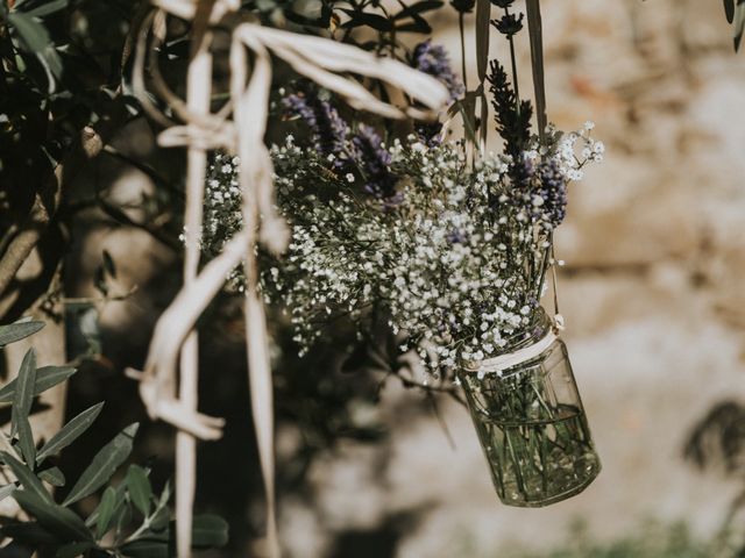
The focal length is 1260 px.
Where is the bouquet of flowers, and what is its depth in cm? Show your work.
Pixel: (433, 260)
Edge pixels: (293, 86), (597, 470)
Size in pixels = sqrt((597 - 293)^2 + (470 - 86)^2) = 490 px
Physical size ≈ 29.2 cm
Depth = focal length * physical size / size in pixels = 1260 * 29.2 / 490 = 75.1 cm
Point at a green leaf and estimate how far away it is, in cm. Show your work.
Pixel: (25, 407)
Edge pixels: (29, 349), (29, 466)
Size in pixels = 466 - 349 = 117 px
Physical size ≈ 6.9 cm
Depth = focal length * physical size / size in pixels = 1260 * 6.9 / 117 = 74.3 cm
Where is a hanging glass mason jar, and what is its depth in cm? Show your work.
Pixel: (531, 420)
Edge pixels: (515, 336), (547, 503)
Size in pixels = sqrt((547 - 515)^2 + (503 - 336)^2) = 170 px
Physical size ≈ 10.6 cm
Depth = focal length * physical size / size in pixels = 1260 * 10.6 / 170 = 78.6 cm
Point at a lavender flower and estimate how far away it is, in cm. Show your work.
Pixel: (320, 123)
Edge pixels: (298, 91), (345, 165)
Size in pixels = sqrt((345 - 298)^2 + (165 - 91)^2) = 88 px
Physical size ≈ 5.1 cm
Depth = focal length * physical size / size in pixels = 1260 * 5.1 / 88 = 73.0 cm
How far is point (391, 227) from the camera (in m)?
0.751
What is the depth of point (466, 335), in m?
0.747
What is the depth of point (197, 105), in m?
0.632
